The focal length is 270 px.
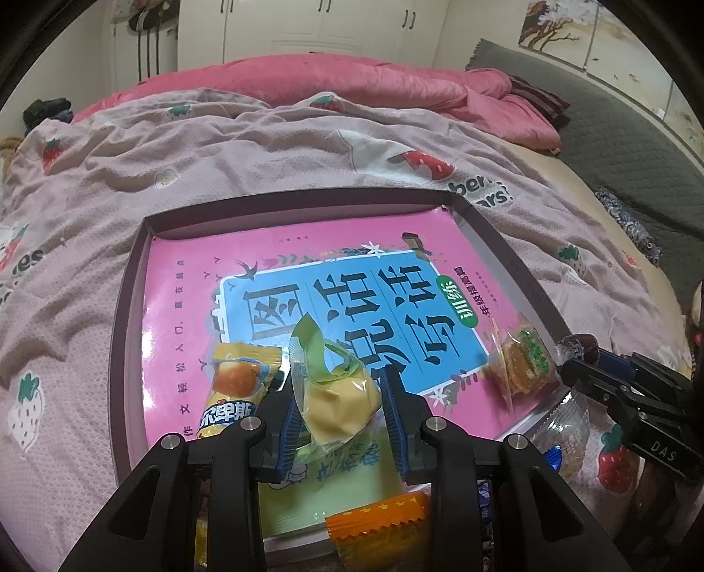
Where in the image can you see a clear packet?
(564, 432)

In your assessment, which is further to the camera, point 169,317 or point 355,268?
point 355,268

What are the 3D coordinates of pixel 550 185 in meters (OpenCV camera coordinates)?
(0.399, -0.208, 0.415)

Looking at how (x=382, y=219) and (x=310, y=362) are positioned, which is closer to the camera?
(x=310, y=362)

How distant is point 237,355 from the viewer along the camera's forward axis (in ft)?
0.42

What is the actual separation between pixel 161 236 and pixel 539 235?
1.336ft

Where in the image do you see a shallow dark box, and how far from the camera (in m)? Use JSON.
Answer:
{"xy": [131, 304], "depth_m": 0.130}

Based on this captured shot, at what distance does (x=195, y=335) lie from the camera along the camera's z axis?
5.78 inches

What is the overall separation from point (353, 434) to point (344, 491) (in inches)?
1.45

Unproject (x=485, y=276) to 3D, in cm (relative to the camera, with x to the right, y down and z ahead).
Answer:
(12.2, -1.0, 23.0)

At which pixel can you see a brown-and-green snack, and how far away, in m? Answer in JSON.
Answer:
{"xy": [524, 357], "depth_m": 0.146}

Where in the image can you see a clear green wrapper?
(339, 396)

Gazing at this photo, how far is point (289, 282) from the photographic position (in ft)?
0.61

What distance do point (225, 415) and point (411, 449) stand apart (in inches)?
3.06

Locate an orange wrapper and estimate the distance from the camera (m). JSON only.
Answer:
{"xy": [379, 524], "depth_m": 0.052}

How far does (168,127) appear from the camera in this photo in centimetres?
28.7

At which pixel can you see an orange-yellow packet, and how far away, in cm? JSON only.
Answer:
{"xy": [240, 383], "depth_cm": 11.3}

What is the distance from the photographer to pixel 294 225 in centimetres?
22.5

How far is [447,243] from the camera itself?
24.8cm

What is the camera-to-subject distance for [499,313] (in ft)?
0.67

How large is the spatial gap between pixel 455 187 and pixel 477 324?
20.5 centimetres

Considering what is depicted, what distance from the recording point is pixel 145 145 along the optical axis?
0.797 ft
